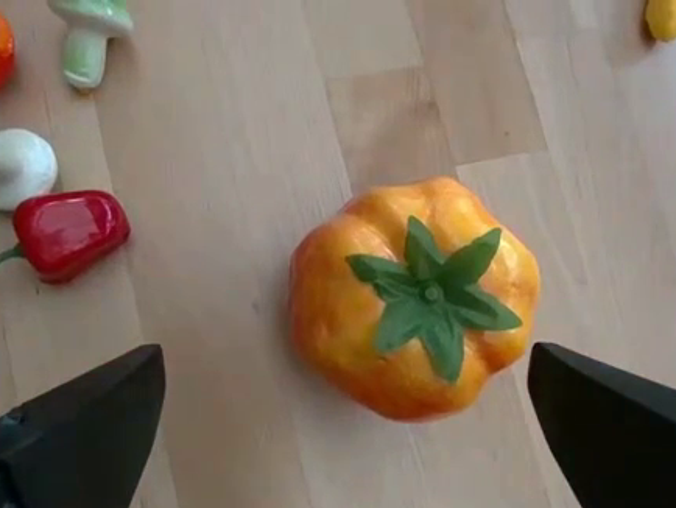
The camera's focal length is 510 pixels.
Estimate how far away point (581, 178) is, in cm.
22.9
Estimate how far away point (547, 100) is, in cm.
23.2
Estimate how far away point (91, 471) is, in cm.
7.5
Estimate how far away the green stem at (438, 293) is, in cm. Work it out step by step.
Actual size ≈ 4.5 cm
Edge pixels: (415, 217), (462, 368)
Apparent size = √((462 - 415)² + (368 - 217)²) = 158 px
Depth = focal length · actual size / apparent size = 510 · 4.5 / 158 = 14.5 cm
